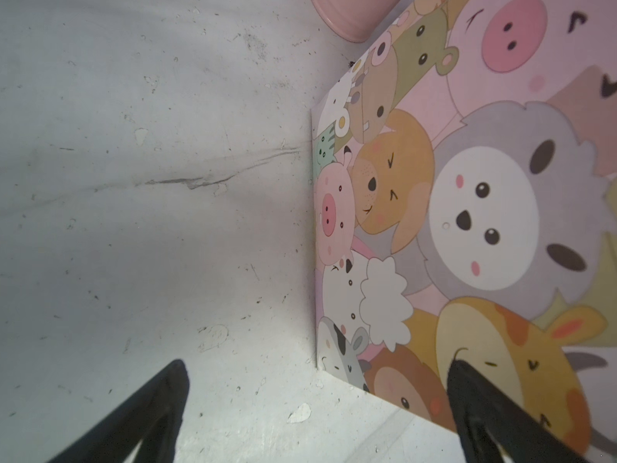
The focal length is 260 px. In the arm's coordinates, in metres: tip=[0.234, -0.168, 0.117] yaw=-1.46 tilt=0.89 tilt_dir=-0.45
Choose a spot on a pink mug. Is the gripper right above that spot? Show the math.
Pink mug: pixel (352, 18)
Where the gripper would land: (236, 342)
Error right in the picture ≈ 0.086 m
Error up in the picture ≈ 0.282 m
Picture right, in the arm's axes = (cos(yaw), sin(yaw)) = (cos(-1.46), sin(-1.46)) = (0.111, -0.994)
Picture up, in the arm's axes = (-sin(yaw), cos(yaw)) = (0.994, 0.111)
Move = error right × picture right + error up × picture up = 0.086 × (0.111, -0.994) + 0.282 × (0.994, 0.111) = (0.290, -0.054) m
New position = tip + move = (0.234, -0.168) + (0.290, -0.054) = (0.524, -0.222) m
Distance to move = √(0.290² + (-0.054)²) = 0.295 m
Lined up (within 0.02 m)? 0.295 ≥ 0.02, so no
